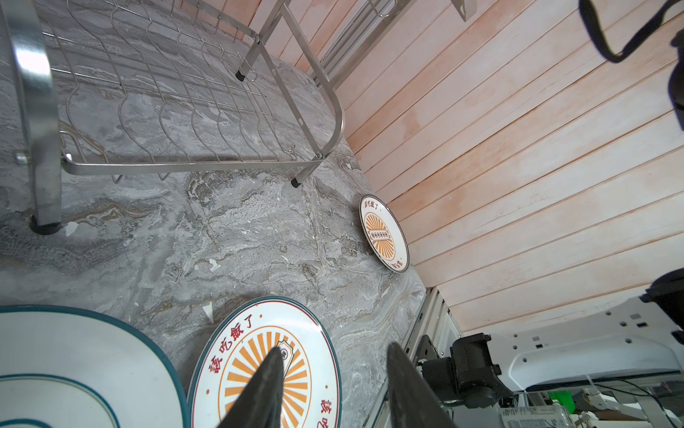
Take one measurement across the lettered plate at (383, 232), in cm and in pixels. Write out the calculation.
Physical size ≈ 19.2 cm
Opposite edges: (365, 196), (403, 271)
Apparent size = √((403 − 365)² + (271 − 196)²) = 84 px
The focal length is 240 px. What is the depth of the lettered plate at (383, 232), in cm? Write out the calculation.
Distance = focal length × physical size / apparent size = 240 × 19.2 / 84 = 54.9 cm
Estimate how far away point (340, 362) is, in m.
0.336
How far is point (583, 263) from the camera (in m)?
0.554
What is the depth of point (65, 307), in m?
0.163
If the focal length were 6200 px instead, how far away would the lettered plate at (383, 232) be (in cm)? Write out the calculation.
Distance = focal length × physical size / apparent size = 6200 × 19.2 / 84 = 1417.1 cm
